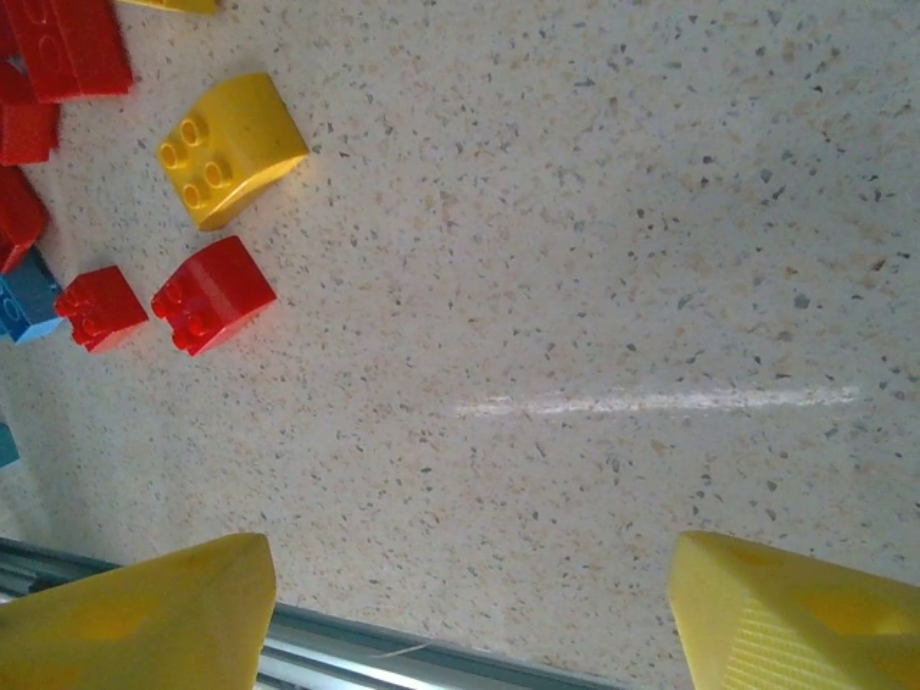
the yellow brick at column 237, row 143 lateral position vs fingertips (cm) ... 7.9 to the left
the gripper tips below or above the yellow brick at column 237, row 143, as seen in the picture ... below
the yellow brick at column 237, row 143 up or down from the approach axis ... up
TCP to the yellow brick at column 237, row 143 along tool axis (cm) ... 13.4
